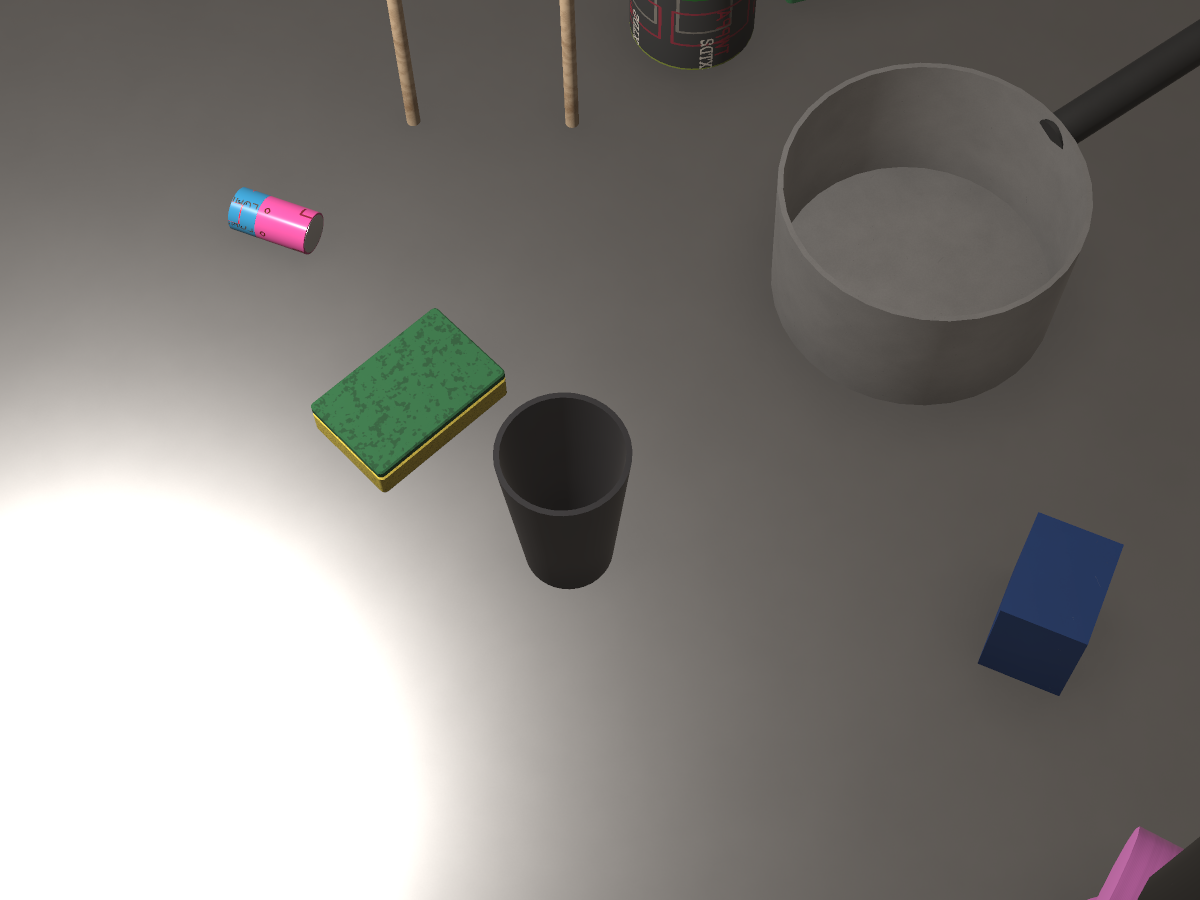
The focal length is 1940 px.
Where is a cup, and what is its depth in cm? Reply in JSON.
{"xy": [564, 474], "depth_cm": 103.1}
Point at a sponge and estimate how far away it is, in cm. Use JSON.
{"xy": [409, 399], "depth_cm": 107.1}
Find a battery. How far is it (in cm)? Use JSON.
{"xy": [275, 220], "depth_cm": 112.9}
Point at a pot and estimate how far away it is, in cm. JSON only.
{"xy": [939, 221], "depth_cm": 114.7}
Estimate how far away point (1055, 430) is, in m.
1.085
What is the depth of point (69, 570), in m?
1.054
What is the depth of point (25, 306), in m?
1.133
